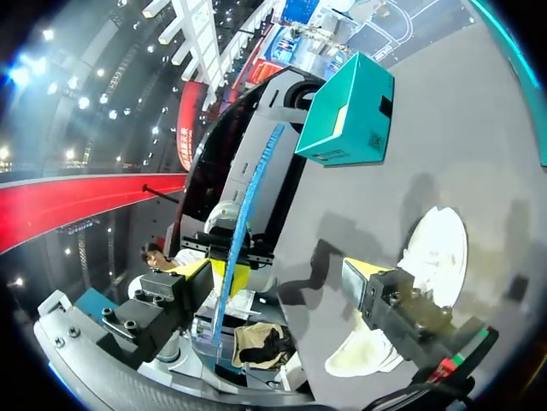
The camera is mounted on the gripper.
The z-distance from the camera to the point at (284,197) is 2.71 metres.
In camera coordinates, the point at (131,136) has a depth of 4.06 metres.
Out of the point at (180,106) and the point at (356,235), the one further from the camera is the point at (180,106).
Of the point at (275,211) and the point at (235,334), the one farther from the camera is the point at (275,211).
